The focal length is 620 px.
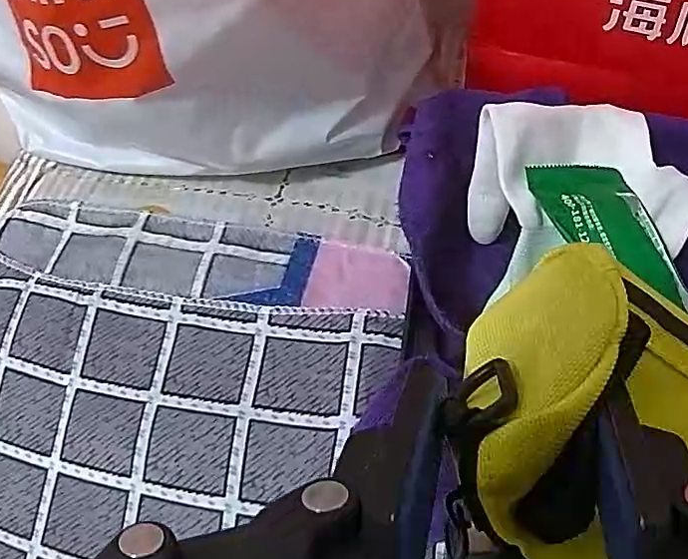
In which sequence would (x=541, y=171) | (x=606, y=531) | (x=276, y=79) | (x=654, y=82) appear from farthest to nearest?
1. (x=654, y=82)
2. (x=276, y=79)
3. (x=541, y=171)
4. (x=606, y=531)

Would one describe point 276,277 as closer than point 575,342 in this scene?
No

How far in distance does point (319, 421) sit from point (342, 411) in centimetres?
1.0

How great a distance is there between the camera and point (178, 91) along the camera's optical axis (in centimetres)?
24.2

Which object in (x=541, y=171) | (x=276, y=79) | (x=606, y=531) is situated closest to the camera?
(x=606, y=531)

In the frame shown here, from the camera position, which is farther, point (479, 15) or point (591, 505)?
point (479, 15)

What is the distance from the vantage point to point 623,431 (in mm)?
92

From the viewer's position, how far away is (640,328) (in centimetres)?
12.5

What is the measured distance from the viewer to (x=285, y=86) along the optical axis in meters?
0.258

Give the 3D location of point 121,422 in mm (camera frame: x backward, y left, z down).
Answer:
(-251, 100, 62)

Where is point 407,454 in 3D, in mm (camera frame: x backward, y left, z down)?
(-94, -9, 27)

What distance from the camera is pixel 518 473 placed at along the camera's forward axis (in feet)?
0.338

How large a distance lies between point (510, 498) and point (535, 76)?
25.6 centimetres

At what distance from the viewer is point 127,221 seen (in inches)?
11.99

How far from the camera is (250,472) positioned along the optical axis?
0.775ft

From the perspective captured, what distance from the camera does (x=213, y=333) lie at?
0.894 ft

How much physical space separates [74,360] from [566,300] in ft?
0.762

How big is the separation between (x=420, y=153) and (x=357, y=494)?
0.690 feet

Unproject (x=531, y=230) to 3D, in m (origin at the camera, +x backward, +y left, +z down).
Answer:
(-0.223, -0.071, -0.018)

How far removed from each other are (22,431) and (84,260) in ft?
0.297

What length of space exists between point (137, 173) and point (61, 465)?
0.513 feet

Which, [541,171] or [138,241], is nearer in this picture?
[541,171]

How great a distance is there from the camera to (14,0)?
0.728 ft
